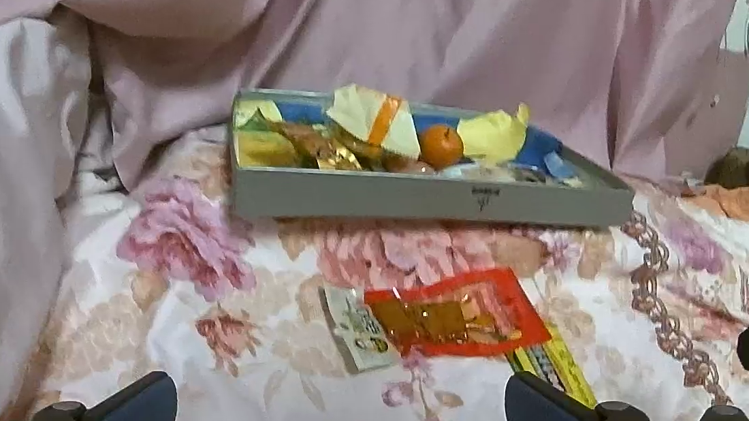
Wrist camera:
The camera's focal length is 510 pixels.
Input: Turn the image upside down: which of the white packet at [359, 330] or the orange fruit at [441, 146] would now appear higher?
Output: The white packet.
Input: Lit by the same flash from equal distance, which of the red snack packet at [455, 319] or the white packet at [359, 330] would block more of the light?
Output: The red snack packet.
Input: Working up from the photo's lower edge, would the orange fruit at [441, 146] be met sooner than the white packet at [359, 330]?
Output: No.
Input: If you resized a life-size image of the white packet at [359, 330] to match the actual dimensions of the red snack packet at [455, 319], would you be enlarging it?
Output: Yes.
